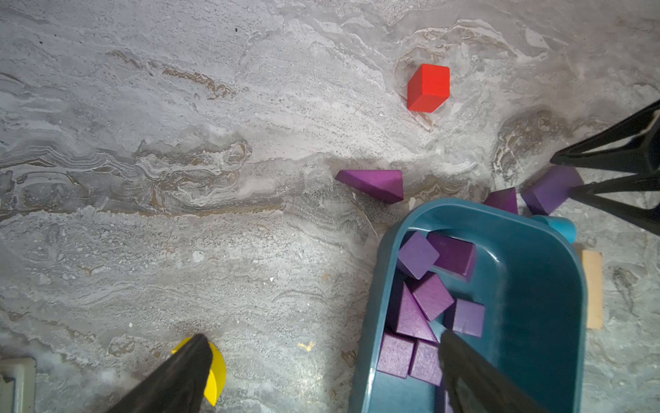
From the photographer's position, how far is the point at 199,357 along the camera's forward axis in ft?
0.282

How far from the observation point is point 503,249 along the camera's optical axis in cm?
22.6

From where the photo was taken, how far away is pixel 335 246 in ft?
0.740

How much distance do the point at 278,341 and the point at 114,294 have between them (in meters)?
0.147

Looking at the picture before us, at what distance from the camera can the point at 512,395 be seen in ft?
0.204

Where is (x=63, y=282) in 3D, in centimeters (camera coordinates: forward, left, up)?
(19.7, 22.3, -5.7)

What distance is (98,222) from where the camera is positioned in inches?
8.05

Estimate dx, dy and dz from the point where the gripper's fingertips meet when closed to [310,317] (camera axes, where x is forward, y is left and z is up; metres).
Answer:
(0.121, 0.013, -0.043)

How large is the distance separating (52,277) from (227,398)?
0.585ft

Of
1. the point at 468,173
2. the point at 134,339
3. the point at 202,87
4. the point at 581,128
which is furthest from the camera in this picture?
the point at 581,128

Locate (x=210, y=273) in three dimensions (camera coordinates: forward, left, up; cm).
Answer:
(21.1, 10.3, -5.3)

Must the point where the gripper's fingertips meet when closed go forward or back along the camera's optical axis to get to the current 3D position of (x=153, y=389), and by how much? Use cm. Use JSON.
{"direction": "back", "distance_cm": 2.9}

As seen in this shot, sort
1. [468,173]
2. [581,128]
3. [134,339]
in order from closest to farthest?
[134,339], [468,173], [581,128]

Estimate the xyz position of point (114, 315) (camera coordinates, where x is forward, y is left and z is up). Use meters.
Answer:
(0.199, 0.181, -0.084)

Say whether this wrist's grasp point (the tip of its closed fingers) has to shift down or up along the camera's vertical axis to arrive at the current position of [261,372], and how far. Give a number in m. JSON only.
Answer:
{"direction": "down", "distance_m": 0.085}

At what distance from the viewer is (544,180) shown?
246 millimetres

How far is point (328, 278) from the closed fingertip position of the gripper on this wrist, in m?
0.127

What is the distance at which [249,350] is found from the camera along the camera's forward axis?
0.682ft

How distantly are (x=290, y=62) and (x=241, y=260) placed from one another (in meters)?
0.193

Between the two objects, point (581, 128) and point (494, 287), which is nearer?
point (494, 287)

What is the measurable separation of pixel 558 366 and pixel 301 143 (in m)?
0.278

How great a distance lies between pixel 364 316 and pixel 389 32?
0.283 metres

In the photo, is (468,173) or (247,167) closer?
(247,167)

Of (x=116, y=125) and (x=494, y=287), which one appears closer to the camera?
(x=116, y=125)

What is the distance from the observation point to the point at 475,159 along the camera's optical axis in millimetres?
252

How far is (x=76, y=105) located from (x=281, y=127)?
186 mm

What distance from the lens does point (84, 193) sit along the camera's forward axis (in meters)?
0.205
